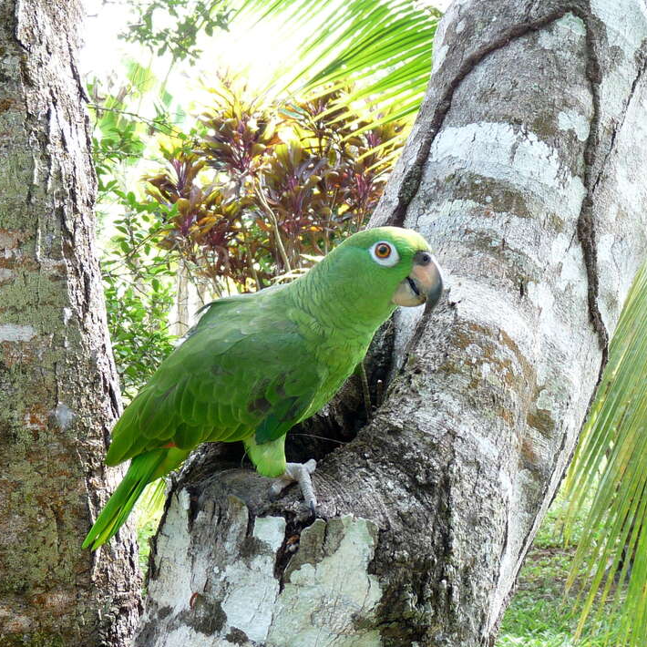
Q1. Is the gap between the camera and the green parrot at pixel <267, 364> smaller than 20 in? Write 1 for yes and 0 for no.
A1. 0

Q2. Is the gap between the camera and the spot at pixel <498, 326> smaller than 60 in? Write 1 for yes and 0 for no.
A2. 1

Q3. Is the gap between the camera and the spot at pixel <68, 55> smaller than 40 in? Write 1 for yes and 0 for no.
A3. 1

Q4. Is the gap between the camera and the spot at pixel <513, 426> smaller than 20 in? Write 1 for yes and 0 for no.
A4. 0

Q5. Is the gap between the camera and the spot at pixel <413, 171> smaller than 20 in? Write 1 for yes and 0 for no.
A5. 0

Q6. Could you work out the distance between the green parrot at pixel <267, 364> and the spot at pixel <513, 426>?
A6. About 7.9 in.

